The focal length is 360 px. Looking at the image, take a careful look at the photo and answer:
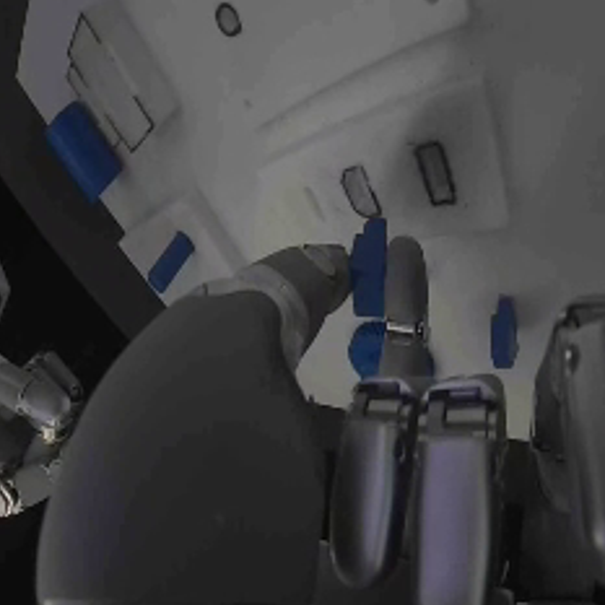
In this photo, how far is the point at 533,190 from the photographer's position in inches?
4.73

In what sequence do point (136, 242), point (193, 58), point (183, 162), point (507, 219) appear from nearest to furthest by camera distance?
point (507, 219) → point (193, 58) → point (183, 162) → point (136, 242)

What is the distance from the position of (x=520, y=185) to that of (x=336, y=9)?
0.293ft

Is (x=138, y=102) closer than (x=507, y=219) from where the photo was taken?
No

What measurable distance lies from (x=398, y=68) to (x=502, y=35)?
0.131 feet

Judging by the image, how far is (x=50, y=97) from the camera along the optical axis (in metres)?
0.245

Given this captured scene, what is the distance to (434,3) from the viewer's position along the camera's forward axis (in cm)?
9.4

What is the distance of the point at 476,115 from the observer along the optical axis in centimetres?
10.8

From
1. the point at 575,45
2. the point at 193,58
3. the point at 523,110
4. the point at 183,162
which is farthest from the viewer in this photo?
the point at 183,162

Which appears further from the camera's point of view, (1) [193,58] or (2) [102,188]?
(2) [102,188]

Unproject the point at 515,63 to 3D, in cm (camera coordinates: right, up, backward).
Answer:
(7.1, 6.8, -9.7)

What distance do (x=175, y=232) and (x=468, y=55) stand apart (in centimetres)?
21.8

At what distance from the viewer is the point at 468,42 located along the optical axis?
102 millimetres

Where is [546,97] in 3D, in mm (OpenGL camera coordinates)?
(83, 60, -97)

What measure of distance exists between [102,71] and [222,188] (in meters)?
0.095

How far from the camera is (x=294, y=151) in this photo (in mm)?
164

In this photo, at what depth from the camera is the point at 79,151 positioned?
0.744ft

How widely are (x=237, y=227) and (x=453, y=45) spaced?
0.166 meters

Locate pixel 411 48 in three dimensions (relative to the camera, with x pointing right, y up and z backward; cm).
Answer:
(3.8, 7.6, -11.3)

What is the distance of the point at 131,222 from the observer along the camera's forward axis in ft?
1.022

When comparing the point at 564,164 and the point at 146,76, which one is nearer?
the point at 564,164

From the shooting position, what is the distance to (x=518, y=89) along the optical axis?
102 millimetres

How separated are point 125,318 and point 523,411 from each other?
0.581m
